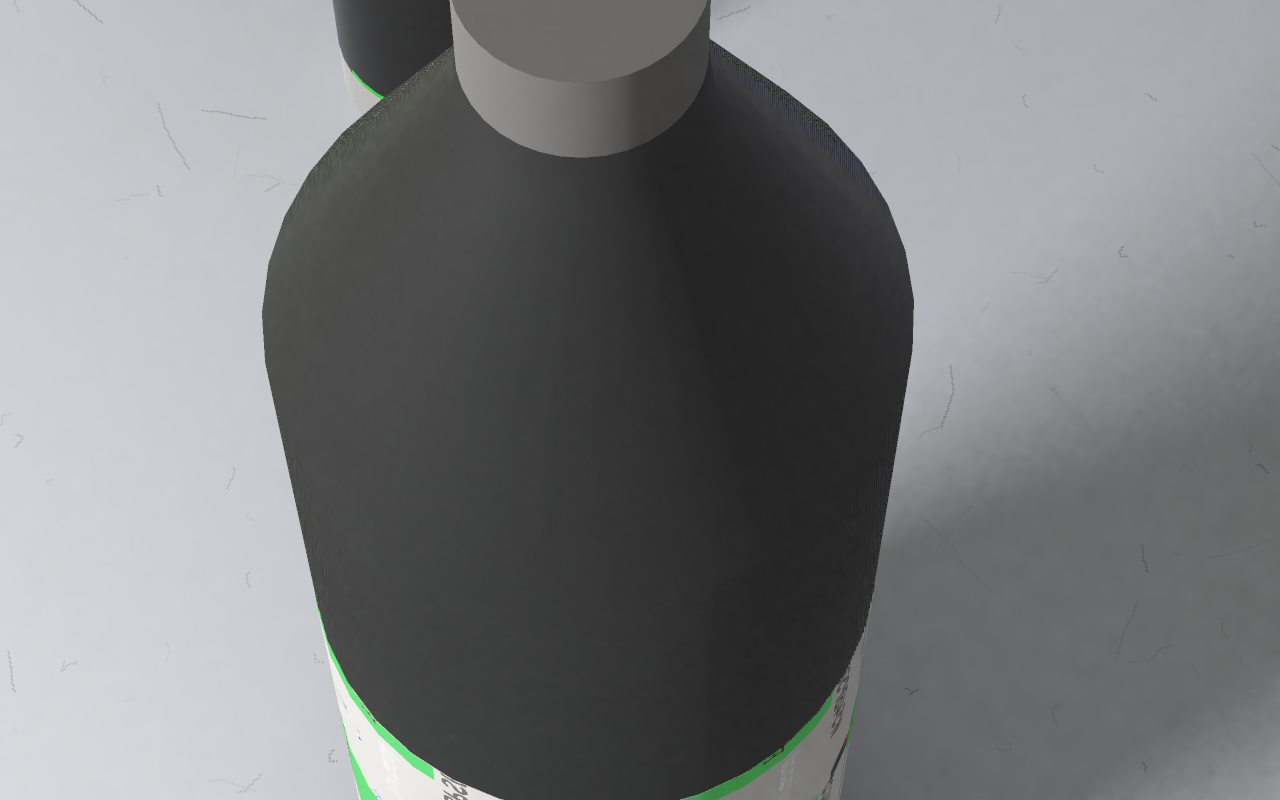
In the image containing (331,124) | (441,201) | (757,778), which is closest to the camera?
(441,201)

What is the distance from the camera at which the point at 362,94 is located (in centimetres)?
71.4

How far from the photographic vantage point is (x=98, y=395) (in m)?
0.691

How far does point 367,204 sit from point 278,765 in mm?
267

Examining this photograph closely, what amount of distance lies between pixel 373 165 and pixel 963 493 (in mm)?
295

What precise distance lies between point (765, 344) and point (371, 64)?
1.017 feet

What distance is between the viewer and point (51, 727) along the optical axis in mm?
656

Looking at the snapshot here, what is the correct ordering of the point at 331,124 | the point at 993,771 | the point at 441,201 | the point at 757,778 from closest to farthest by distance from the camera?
the point at 441,201, the point at 757,778, the point at 993,771, the point at 331,124

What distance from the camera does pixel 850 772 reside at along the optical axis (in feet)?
2.138

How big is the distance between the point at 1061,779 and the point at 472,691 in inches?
9.12

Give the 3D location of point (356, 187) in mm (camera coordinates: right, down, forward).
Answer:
(-36, -27, 412)

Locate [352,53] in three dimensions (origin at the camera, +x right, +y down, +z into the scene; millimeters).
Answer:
(-63, -75, 701)

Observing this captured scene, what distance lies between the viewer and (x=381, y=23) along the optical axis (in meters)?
0.678

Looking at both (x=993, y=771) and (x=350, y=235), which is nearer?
(x=350, y=235)

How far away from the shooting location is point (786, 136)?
0.408 m

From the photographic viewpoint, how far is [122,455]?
0.684 m

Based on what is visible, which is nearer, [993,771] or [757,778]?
[757,778]

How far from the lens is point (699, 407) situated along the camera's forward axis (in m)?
0.401

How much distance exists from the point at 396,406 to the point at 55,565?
282mm

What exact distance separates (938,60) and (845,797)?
0.178m

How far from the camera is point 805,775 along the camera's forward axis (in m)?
0.513

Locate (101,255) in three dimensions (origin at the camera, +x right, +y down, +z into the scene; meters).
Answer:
(-0.118, -0.032, 0.706)
